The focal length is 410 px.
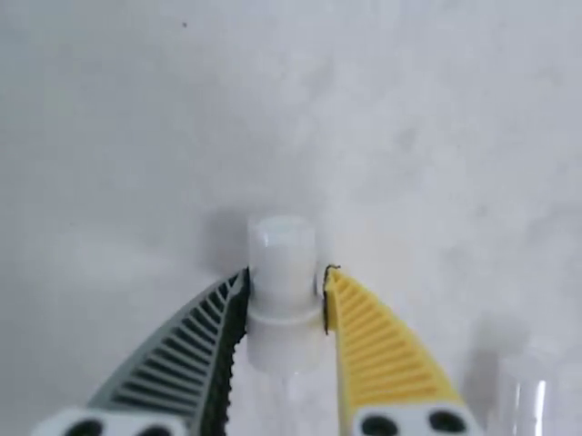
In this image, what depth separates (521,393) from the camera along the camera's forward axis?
146 millimetres

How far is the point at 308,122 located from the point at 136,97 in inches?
1.96

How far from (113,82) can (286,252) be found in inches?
2.72

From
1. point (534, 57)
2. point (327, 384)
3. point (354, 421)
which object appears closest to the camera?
point (354, 421)

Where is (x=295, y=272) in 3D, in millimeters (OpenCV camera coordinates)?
(1, 15, 114)

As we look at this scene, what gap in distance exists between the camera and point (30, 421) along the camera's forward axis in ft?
0.51

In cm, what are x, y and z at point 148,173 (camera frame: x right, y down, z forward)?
(-4.4, -1.3, 12.5)

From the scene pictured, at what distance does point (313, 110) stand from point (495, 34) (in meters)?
0.05

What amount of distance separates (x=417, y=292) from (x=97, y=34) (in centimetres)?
12.2

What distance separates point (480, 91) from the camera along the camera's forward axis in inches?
4.53

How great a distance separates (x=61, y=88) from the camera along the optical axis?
118mm

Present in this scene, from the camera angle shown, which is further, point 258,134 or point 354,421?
point 258,134

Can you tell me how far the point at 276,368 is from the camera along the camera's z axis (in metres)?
0.12

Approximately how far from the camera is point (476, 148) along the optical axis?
4.72 inches

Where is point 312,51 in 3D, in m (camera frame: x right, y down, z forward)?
(0.005, -0.046, 0.113)

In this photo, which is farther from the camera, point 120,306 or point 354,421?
point 120,306

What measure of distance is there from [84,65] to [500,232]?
132 millimetres

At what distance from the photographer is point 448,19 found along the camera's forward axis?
0.11m

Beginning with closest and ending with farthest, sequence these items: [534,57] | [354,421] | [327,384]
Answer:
[354,421]
[534,57]
[327,384]

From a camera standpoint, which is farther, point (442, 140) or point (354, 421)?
point (442, 140)

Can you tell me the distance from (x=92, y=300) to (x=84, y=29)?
84mm

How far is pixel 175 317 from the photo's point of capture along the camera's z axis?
0.344ft

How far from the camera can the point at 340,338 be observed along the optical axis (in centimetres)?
10.1
